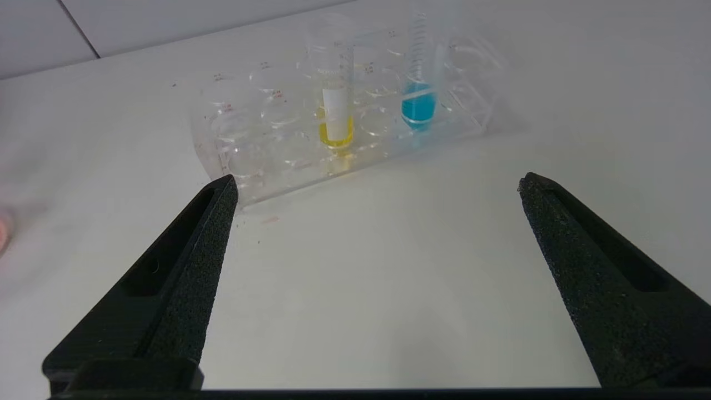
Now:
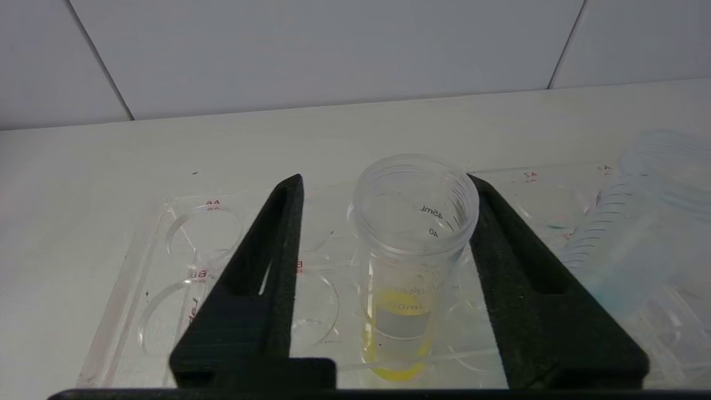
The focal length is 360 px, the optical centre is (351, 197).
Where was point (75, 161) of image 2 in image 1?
[73, 94]
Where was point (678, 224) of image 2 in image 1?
[495, 65]
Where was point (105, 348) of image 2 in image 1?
[165, 191]
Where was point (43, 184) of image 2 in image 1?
[57, 114]
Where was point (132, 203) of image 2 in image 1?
[137, 113]
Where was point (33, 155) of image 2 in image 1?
[32, 96]
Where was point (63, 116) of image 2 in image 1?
[42, 62]
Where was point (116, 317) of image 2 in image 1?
[163, 176]
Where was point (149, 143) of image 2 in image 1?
[127, 72]
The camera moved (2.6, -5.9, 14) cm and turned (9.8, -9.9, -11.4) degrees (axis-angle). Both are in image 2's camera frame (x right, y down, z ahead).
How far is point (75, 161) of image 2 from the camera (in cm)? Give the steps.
Same point in image 1: (73, 94)
Lens distortion: small
Without the rotation = (73, 94) rotated by (-9.8, 9.9, 11.4) degrees = (186, 125)
Parallax in x = 186 - 75 = 111 px
Pixels from centre = 186 - 351 = -165 px
Depth = (focal length × move right - pixels from centre × move ahead) / parallax = (360 × 2.6 - (-165) × 14) / 111 = (936 - (-2310)) / 111 = 3246 / 111 = 29.2 cm
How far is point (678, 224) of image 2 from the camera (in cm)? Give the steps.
Same point in image 1: (495, 65)
Lens distortion: small
Without the rotation = (495, 65) rotated by (-9.8, 9.9, 11.4) degrees = (584, 161)
Parallax in x = 584 - 678 = -94 px
Pixels from centre = 584 - 351 = 233 px
Depth = (focal length × move right - pixels from centre × move ahead) / parallax = (360 × 2.6 - 233 × 14) / (-94) = (936 - 3262) / (-94) = -2326 / (-94) = 24.7 cm
